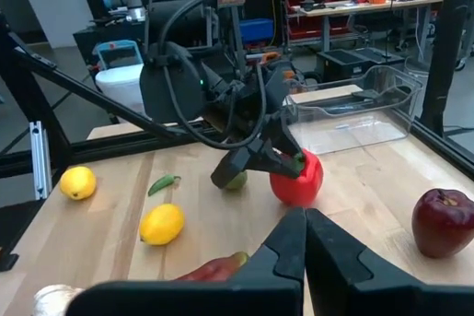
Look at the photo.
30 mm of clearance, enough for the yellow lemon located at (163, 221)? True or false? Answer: false
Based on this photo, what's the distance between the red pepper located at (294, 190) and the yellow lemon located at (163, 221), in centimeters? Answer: Somewhere around 18.4 cm.
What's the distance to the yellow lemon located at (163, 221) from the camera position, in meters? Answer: The camera is 0.406 m from the yellow lemon located at (163, 221).
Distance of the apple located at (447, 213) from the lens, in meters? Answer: It's roughly 0.329 m from the lens.
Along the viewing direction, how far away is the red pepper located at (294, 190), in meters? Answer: That's 0.424 m.
